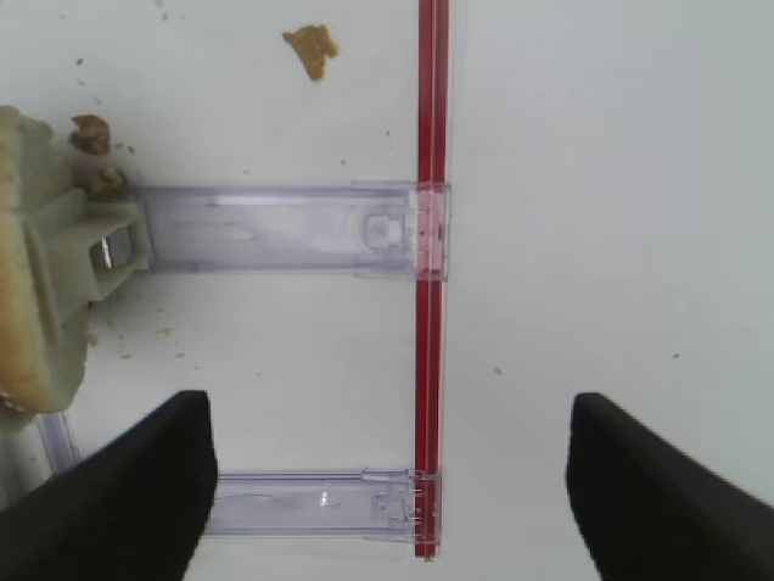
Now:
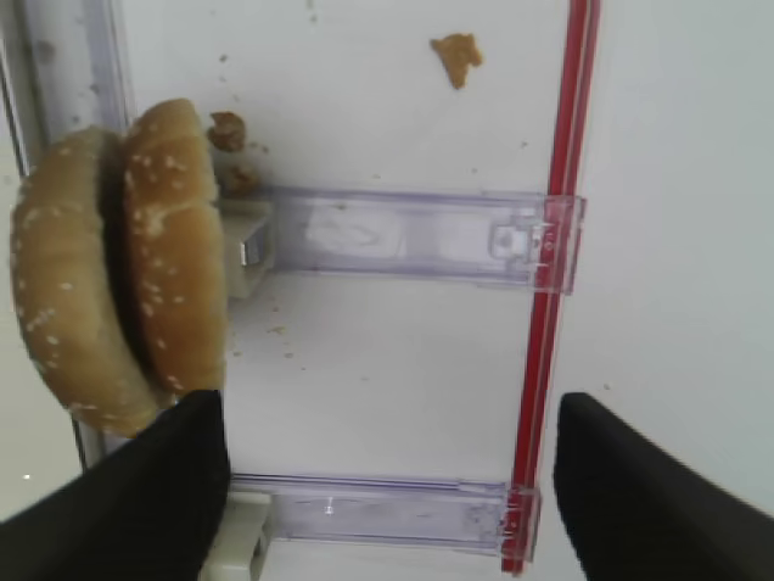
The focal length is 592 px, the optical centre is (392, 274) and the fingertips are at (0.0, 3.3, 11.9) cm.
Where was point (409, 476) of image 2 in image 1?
[311, 468]
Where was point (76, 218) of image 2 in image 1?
out of view
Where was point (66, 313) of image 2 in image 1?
out of view
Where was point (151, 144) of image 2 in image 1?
out of view
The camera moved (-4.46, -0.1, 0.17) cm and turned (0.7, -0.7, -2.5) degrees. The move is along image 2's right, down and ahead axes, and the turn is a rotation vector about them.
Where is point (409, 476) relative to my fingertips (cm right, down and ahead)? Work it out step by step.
Match in image 1: (311, 468)
Lens distortion: small
Corrected for the turn = (311, 468) rotated by (-0.7, 0.7, 2.5) degrees = (309, 472)
Parallax in x = 309 - 409 = -100 px
Pixels from centre = 309 - 392 = -83 px
Depth = (focal length * move right - pixels from centre * move ahead) / parallax = (592 * (-4.46) - (-83) * 0.17) / (-100) = (-2640.32 - (-14.11)) / (-100) = -2626.21 / (-100) = 26.3 cm
Right of the camera = (x - centre x) * depth / focal length = (409 - 392) * 26.3 / 592 = 0.8 cm
Down from the camera = (y - centre y) * depth / focal length = (476 - 274) * 26.3 / 592 = 9.0 cm
Offset = (right, down, depth) - fingertips = (0.8, 9.0, 26.3) - (0.0, 3.3, 11.9) = (0.8, 5.7, 14.4) cm
Is that point where the fingertips would close? no
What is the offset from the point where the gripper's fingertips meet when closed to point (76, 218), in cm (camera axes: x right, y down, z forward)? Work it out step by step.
Match in image 1: out of view, so can't triangulate
Estimated depth ≈ 14.1 cm
Right of the camera = (x - centre x) * depth / focal length = (76 - 392) * 14.1 / 592 = -7.5 cm
Down from the camera = (y - centre y) * depth / focal length = (218 - 274) * 14.1 / 592 = -1.3 cm
Offset = (right, down, depth) - fingertips = (-7.5, -1.3, 14.1) - (0.0, 3.3, 11.9) = (-7.5, -4.6, 2.2) cm
Is that point where the fingertips would close? no
